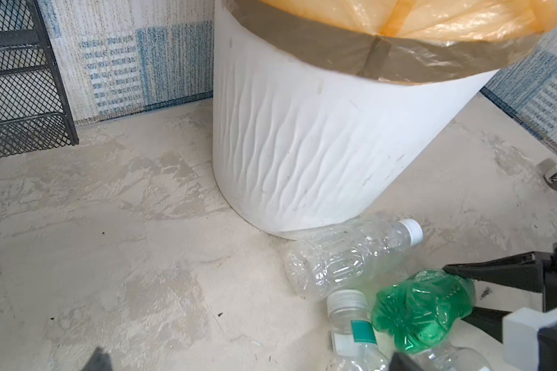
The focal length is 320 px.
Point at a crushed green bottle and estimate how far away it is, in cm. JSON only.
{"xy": [419, 307], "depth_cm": 27.8}
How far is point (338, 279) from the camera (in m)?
0.305
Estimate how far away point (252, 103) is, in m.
0.257
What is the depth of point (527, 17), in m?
0.164
